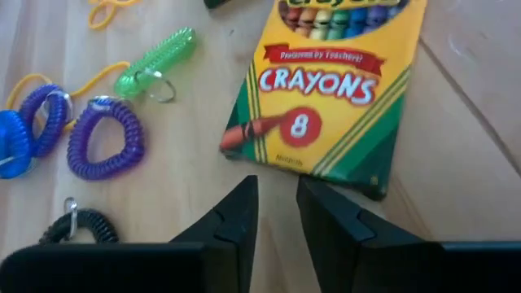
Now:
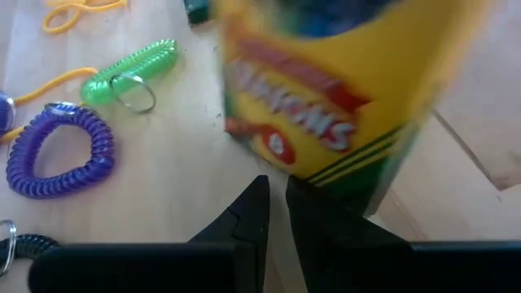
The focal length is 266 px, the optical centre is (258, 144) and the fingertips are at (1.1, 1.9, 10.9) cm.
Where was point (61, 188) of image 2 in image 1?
[105, 172]
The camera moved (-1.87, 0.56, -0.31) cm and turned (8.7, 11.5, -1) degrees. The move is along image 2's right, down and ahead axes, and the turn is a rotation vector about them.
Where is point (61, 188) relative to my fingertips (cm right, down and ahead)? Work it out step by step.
Same point in image 1: (105, 172)
Lens distortion: small
With the camera's turn undone = (105, 172) rotated by (-8.7, -11.5, 1) degrees = (16, 218)
Shift in x = 16 − 61 = -45 px
Pixels from centre = 16 − 258 = -242 px
Depth = (focal length × move right − pixels from centre × move ahead) / shift = (266 × (-1.87) − (-242) × (-0.31)) / (-45) = (-497.42 − 75.02) / (-45) = -572.44 / (-45) = 12.7 cm
Right of the camera ≈ -9.6 cm
Down from the camera ≈ 2.1 cm
Offset = (right, down, depth) − fingertips = (-9.6, 2.1, 12.7) − (1.1, 1.9, 10.9) = (-10.7, 0.2, 1.8) cm
Between the fingers? no
